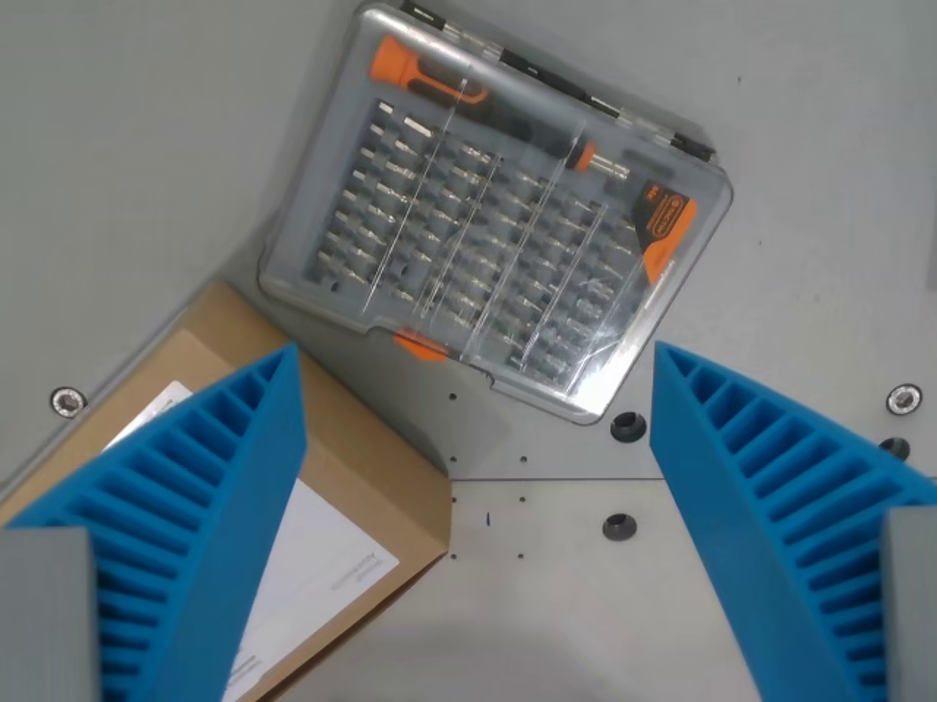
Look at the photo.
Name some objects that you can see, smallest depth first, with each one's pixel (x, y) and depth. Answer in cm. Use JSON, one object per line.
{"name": "clear plastic screwdriver set", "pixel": [454, 195], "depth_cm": 37.7}
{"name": "brown cardboard box", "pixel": [355, 461], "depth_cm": 38.7}

